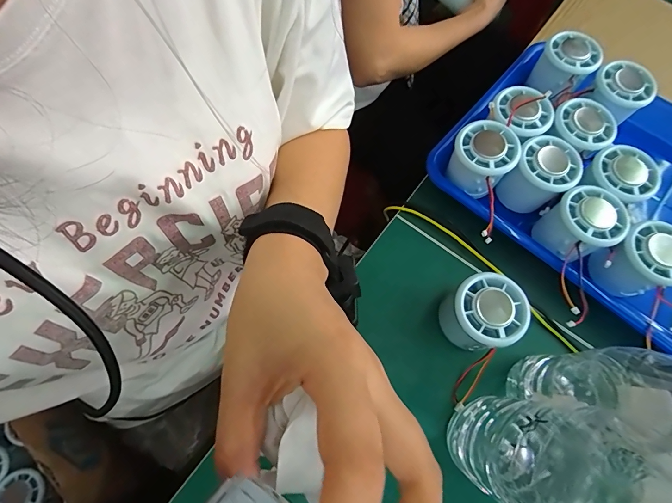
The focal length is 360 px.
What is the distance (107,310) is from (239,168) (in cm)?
11.5

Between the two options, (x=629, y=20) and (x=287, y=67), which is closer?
(x=287, y=67)

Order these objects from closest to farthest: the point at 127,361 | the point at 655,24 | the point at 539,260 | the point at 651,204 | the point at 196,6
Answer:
the point at 196,6 → the point at 127,361 → the point at 539,260 → the point at 651,204 → the point at 655,24

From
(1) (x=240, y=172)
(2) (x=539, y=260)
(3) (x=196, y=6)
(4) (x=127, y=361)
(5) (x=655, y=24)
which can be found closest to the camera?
(3) (x=196, y=6)

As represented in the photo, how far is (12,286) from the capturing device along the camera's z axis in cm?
16.8

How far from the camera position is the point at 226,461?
146mm

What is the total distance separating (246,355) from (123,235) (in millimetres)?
103

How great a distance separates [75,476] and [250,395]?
1.195 feet

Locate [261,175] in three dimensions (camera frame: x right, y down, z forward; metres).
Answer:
(-0.050, -0.050, 0.239)

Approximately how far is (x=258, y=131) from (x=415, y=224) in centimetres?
19.7

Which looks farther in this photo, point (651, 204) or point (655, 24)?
point (655, 24)

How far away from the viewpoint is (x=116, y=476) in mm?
421

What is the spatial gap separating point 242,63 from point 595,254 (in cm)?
33.2

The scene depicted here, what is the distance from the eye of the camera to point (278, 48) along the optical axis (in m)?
0.229

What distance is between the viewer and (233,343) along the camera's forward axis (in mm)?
164

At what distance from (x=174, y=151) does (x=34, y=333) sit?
0.387 ft

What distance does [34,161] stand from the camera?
147 millimetres

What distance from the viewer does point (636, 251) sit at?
291 mm

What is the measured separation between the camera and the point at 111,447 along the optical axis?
17.89 inches

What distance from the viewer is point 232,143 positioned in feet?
0.693

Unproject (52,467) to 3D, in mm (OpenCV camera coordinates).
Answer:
(-281, 214, 356)

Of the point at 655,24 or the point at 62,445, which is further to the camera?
the point at 655,24

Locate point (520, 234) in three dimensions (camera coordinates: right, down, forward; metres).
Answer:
(0.168, -0.016, 0.327)
